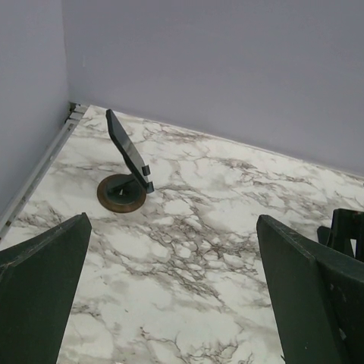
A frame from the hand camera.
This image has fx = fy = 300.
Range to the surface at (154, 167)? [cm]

Depth: 64.7 cm.

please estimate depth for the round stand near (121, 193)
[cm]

I'd say 56.7 cm.

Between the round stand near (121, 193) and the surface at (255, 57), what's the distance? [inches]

Looks like 15.5 in.

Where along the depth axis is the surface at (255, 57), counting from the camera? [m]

Roughly 0.619 m.

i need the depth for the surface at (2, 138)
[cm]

The surface at (2, 138) sits about 49.2 cm away.

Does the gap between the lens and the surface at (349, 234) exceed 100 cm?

No.

